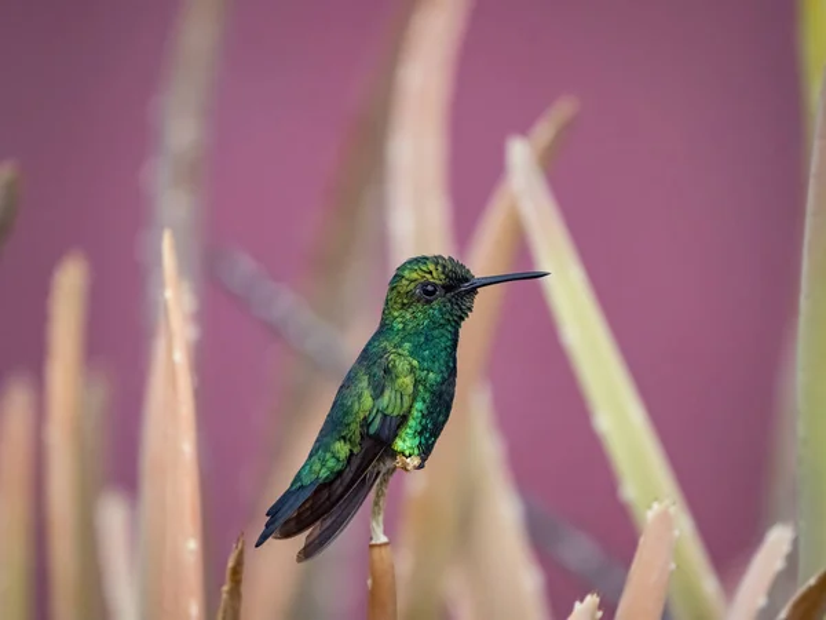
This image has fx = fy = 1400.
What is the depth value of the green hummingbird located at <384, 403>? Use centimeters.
24
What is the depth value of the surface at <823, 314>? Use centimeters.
30
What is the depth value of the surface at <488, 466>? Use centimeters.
36
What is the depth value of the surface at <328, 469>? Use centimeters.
24
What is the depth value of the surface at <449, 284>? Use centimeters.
24
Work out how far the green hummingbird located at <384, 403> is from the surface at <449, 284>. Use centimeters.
2
